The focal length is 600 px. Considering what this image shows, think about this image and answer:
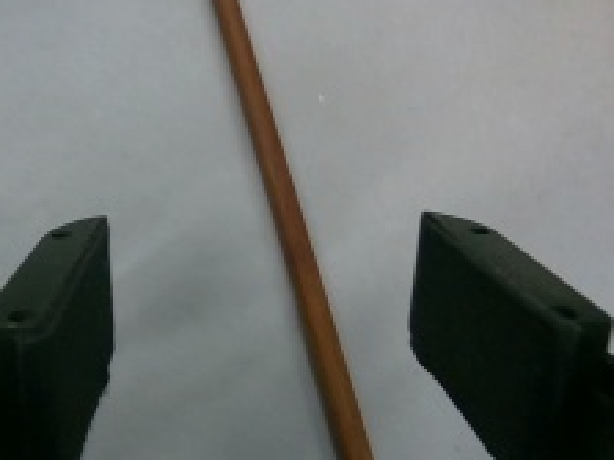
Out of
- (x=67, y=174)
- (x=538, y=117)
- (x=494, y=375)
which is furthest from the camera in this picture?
(x=538, y=117)

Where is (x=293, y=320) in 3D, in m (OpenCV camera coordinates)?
(-0.004, 0.022, 0.144)

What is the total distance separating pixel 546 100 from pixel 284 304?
0.280 feet

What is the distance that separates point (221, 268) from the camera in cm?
14.0

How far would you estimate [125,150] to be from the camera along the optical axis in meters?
0.138

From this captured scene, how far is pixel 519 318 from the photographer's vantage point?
3.08 inches

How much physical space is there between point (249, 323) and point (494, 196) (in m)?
0.069

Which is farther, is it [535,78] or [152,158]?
[535,78]

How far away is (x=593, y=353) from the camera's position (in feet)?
0.241

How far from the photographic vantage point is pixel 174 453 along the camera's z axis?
0.440 ft

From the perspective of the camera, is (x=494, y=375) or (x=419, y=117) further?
(x=419, y=117)

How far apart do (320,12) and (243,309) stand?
0.249 ft

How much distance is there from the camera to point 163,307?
13.6 centimetres

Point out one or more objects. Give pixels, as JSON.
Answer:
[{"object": "chopstick", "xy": [240, 67]}]

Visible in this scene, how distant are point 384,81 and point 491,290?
0.271 feet

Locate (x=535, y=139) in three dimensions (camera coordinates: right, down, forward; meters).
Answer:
(0.057, -0.023, 0.160)

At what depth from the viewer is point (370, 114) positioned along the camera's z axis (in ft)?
0.494

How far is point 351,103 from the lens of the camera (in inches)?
5.89
